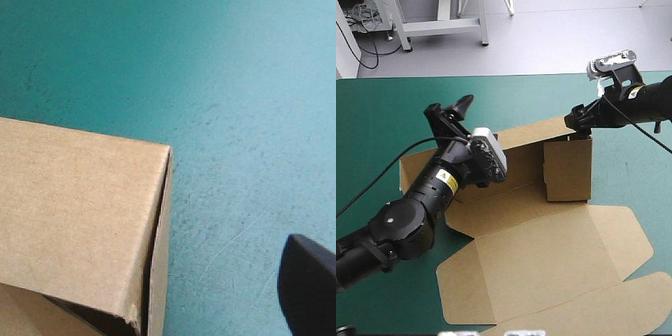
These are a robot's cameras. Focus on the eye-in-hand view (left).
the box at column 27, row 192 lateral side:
left
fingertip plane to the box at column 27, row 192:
67 mm
